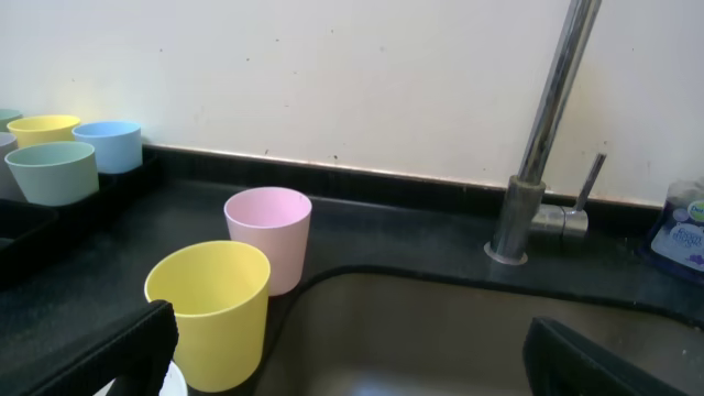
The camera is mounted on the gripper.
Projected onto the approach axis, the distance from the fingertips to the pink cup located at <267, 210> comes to 23.3 cm.
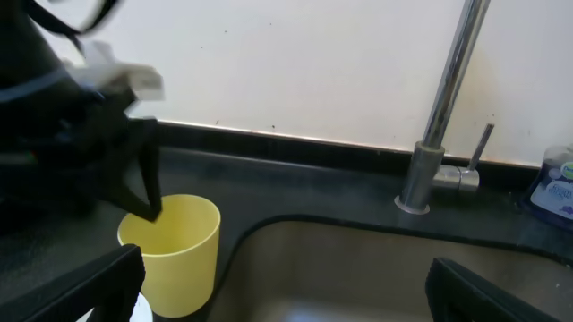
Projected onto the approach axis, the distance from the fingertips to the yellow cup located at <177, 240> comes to 13.7 cm.
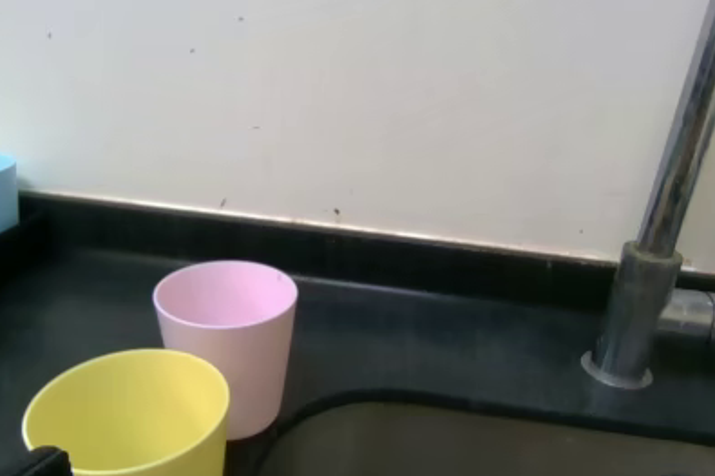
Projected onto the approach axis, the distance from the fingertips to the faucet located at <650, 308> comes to 26.1 cm.
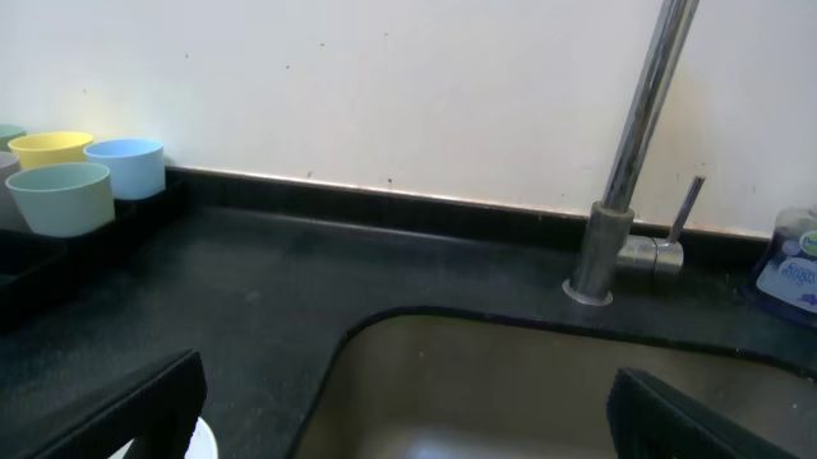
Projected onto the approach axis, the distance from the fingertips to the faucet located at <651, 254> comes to 26.2 cm.
